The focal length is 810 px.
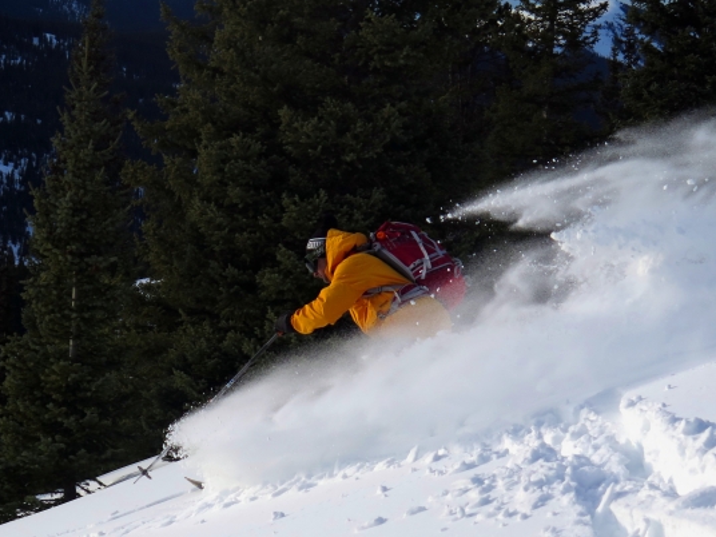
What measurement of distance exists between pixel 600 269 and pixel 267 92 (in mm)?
8287

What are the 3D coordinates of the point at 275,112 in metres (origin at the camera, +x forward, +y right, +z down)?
(15.58, -1.58, -2.99)

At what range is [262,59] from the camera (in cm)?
1495

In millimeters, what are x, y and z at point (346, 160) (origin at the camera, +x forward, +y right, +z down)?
(14575, -210, -1921)

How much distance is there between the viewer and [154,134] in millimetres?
18167

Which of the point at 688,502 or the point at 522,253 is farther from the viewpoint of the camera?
the point at 522,253

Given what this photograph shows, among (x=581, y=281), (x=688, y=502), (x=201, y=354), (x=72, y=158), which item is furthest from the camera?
(x=72, y=158)

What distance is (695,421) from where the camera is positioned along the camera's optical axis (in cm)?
520

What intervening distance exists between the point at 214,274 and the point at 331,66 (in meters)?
4.66

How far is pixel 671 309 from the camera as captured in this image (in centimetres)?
830

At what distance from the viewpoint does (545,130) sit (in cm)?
2741

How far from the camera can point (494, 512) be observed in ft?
15.6

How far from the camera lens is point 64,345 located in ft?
58.6

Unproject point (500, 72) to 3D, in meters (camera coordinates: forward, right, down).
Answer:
(31.53, 5.40, -7.45)

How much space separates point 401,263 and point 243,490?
2842 millimetres

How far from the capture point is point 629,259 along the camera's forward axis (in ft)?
29.2

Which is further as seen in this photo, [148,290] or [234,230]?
[148,290]

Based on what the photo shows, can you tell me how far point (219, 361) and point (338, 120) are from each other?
16.2 feet

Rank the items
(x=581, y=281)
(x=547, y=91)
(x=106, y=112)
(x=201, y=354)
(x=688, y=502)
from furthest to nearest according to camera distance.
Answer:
(x=106, y=112), (x=547, y=91), (x=201, y=354), (x=581, y=281), (x=688, y=502)

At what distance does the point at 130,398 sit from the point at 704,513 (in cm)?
1666

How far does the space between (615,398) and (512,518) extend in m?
2.39

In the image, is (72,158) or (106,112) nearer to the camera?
(72,158)

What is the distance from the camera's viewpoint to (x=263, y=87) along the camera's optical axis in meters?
15.3
